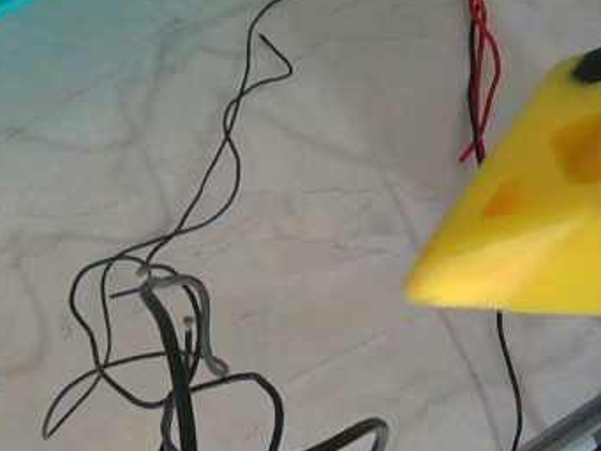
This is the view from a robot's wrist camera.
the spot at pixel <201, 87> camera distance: 0.344 metres
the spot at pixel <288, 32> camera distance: 0.369 metres
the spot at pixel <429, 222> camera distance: 0.390 metres
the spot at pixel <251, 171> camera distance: 0.349 metres
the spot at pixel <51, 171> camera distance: 0.305 metres
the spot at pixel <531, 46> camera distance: 0.440 metres
